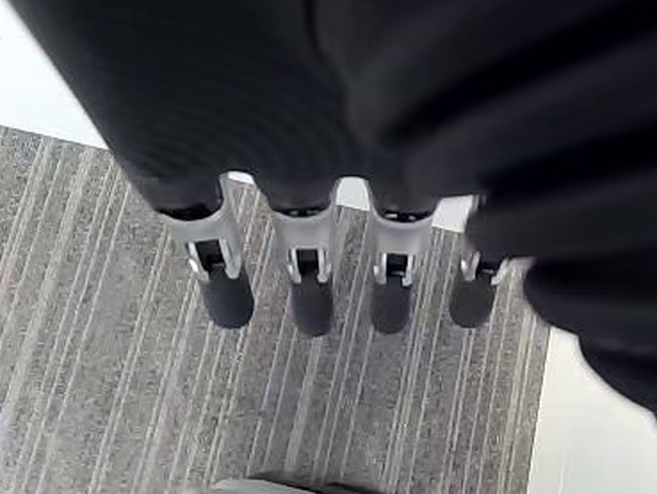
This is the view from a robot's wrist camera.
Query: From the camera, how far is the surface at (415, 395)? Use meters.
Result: 0.531
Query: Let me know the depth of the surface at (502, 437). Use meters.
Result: 0.516
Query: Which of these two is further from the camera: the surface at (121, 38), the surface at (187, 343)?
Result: surface at (187, 343)
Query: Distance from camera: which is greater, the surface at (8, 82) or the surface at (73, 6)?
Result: surface at (8, 82)
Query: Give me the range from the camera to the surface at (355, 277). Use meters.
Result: 0.575
